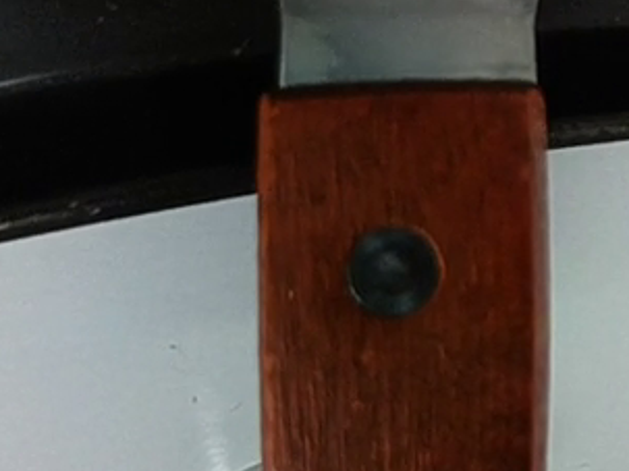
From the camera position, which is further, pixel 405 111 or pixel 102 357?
pixel 102 357

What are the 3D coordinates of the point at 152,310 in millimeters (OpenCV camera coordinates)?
(-36, 16, 155)

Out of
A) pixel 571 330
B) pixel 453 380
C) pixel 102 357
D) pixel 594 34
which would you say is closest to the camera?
pixel 453 380

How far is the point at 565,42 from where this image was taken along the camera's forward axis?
135 mm

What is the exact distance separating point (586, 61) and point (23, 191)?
107 millimetres

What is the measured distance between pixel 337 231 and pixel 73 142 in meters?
0.076

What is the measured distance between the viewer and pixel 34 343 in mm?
151

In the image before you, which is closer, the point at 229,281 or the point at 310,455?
the point at 310,455

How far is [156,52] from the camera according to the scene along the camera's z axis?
0.397ft

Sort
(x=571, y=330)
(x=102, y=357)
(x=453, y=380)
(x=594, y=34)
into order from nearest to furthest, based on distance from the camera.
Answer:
(x=453, y=380) → (x=594, y=34) → (x=102, y=357) → (x=571, y=330)

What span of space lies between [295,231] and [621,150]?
0.130 m

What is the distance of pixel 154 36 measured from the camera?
119 millimetres

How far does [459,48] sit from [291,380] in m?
0.033

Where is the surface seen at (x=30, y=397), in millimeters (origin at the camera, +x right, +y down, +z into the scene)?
(-69, 38, 160)

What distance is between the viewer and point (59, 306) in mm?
148

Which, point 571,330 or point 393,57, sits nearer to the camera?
point 393,57

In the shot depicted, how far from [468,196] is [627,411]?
218mm

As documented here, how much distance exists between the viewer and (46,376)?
15.8 cm

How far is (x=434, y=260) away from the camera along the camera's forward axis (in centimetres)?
5.6

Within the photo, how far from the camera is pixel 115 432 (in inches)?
6.85

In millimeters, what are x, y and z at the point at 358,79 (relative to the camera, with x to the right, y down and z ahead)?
(4, -14, 62)

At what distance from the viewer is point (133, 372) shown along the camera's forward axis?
164 mm
